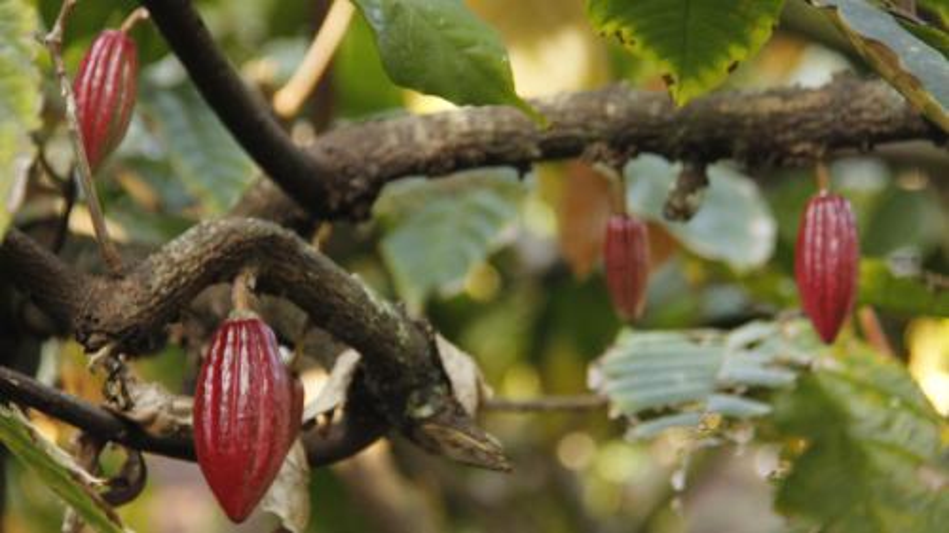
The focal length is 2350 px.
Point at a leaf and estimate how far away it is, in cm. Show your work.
Position in the image: (697, 372)
Edge pixels: (593, 387), (815, 344)
Apparent size = √((815 − 593)² + (387 − 344)²) = 226 px
Physical size ≈ 19.1 cm
Depth = focal length × physical size / apparent size = 2350 × 19.1 / 226 = 198.6 cm
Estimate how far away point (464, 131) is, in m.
1.689
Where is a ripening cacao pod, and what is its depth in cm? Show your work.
Position in the image: (243, 414)
Edge pixels: (238, 520), (249, 315)
Apparent size = √((249 − 238)² + (520 − 315)²) = 205 px
Physical size ≈ 12.1 cm
Depth = focal length × physical size / apparent size = 2350 × 12.1 / 205 = 138.7 cm
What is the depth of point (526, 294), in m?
2.678
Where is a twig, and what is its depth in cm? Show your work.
Position in the image: (545, 404)
Edge pixels: (481, 406), (606, 403)
Apparent size = √((606 − 481)² + (406 − 403)²) = 125 px
Physical size ≈ 11.0 cm
Depth = focal length × physical size / apparent size = 2350 × 11.0 / 125 = 206.8 cm
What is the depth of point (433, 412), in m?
1.561
